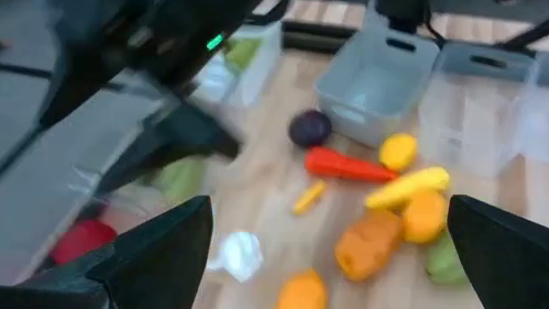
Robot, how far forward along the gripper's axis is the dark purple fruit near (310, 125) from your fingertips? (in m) 0.42
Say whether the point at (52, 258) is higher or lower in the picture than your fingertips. lower
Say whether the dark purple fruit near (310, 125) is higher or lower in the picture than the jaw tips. higher
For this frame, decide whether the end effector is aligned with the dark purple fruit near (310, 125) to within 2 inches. no
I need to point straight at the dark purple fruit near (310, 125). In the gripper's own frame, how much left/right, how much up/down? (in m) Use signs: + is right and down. (0.01, 0.09)
